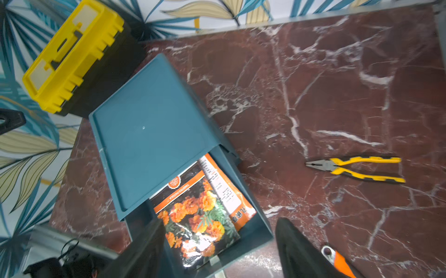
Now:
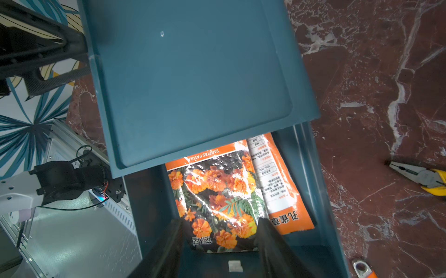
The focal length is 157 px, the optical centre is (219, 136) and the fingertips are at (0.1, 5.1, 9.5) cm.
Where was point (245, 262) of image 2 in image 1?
[221, 255]
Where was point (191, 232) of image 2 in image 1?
[181, 257]
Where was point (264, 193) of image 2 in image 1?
[222, 201]
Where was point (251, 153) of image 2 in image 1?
[208, 178]
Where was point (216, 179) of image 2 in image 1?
[190, 205]
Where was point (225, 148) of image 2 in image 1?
[191, 181]
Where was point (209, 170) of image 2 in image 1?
[185, 200]
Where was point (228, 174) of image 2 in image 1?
[197, 198]
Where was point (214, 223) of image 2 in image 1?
[196, 240]
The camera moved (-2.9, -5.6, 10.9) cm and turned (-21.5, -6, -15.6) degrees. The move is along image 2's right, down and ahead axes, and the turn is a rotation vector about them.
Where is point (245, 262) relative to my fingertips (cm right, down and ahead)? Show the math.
In image 1: (221, 255)
Lens distortion: small
Without the rotation = (221, 255) rotated by (21.5, 6, 15.6) degrees = (216, 179)
Disparity in y = 179 - 262 = -83 px
Pixels from centre = 179 - 136 = 43 px
Depth = (focal length · move down - pixels from centre · move ahead) / disparity = (157 · (-5.6) - 43 · 10.9) / (-83) = (-879.2 - 468.7) / (-83) = -1347.9 / (-83) = 16.2 cm
Right of the camera ≈ 2.8 cm
Down from the camera ≈ 12.2 cm
Offset = (right, down, depth) - fingertips = (2.8, 12.2, 16.2) - (0.1, 5.1, 9.5) = (2.7, 7.1, 6.7) cm
Is that point where the fingertips would close? no
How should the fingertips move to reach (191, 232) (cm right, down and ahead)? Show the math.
In image 1: (181, 257)
Lens distortion: small
Without the rotation = (181, 257) rotated by (21.5, 6, 15.6) degrees = (185, 171)
Disparity in y = 171 - 232 = -61 px
Pixels from centre = 171 - 136 = 35 px
Depth = (focal length · move down - pixels from centre · move ahead) / disparity = (157 · (-5.6) - 35 · 10.9) / (-61) = (-879.2 - 381.5) / (-61) = -1260.7 / (-61) = 20.7 cm
Right of the camera ≈ -3.7 cm
Down from the camera ≈ 11.8 cm
Offset = (right, down, depth) - fingertips = (-3.7, 11.8, 20.7) - (0.1, 5.1, 9.5) = (-3.8, 6.7, 11.2) cm
Is that point where the fingertips would close? no
